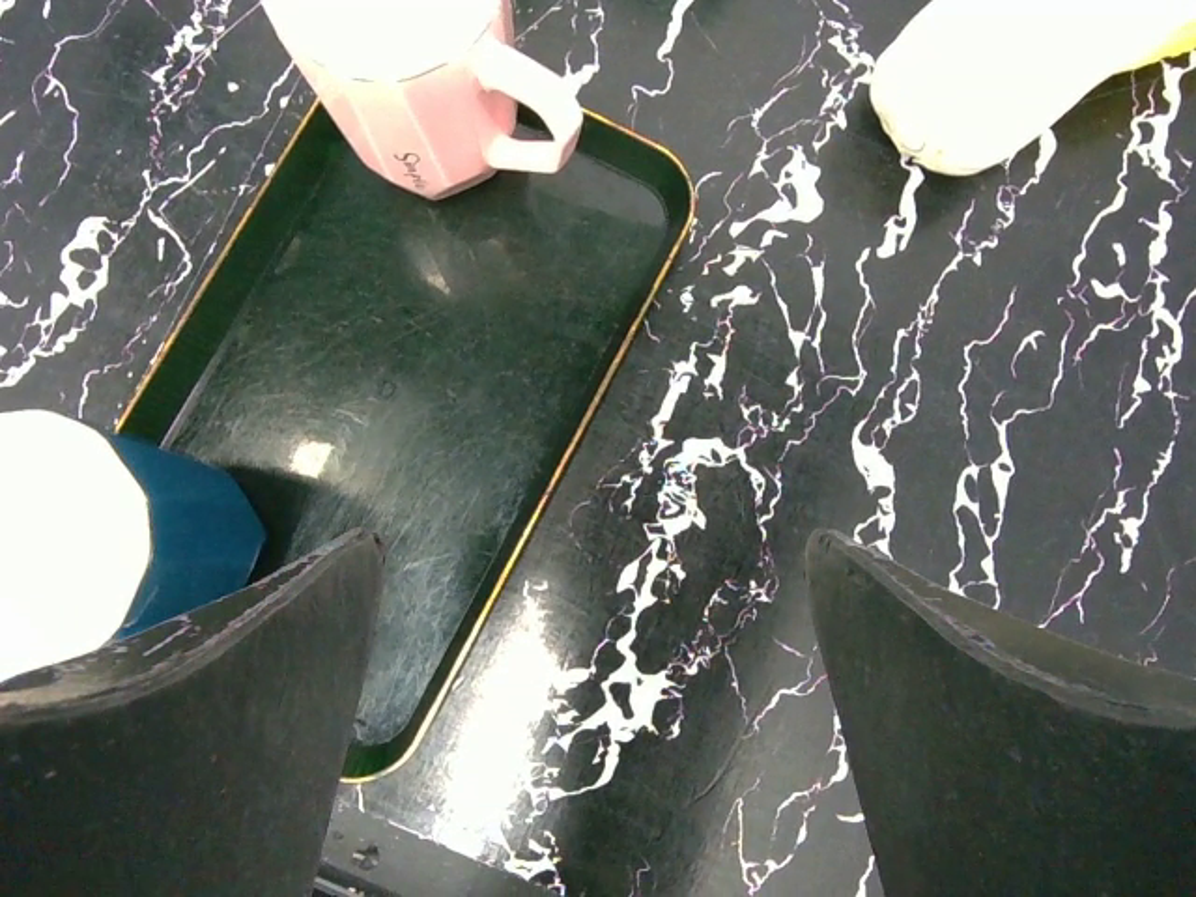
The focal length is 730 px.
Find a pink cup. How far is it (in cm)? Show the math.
Location: (421, 83)
Endpoints: (320, 99), (576, 99)
Size in pixels = 576 - 320 = 256 px
Real size: about 9.4 cm
Depth = focal length * real size / size in pixels = 730 * 9.4 / 256 = 26.8 cm
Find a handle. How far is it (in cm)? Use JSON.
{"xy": [509, 73], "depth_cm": 25.3}
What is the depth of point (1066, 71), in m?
0.316
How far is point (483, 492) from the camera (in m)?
0.338
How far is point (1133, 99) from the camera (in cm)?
37.5
